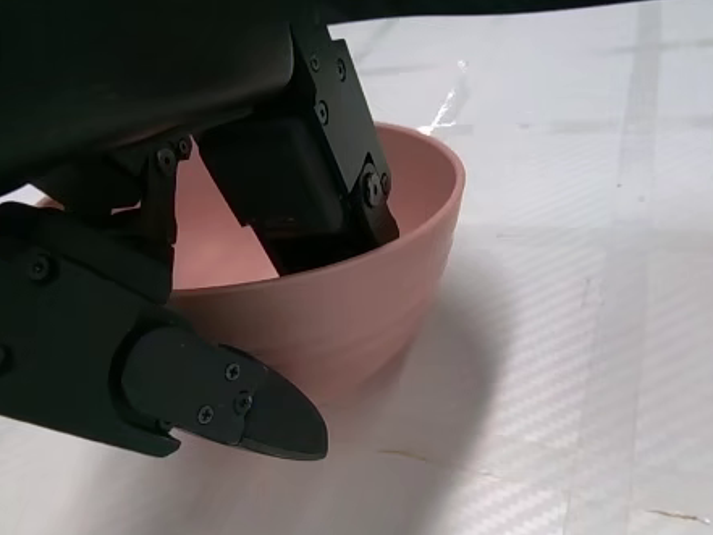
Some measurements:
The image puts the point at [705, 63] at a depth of 314 mm.
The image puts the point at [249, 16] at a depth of 86 mm.
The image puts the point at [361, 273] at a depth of 135 mm.
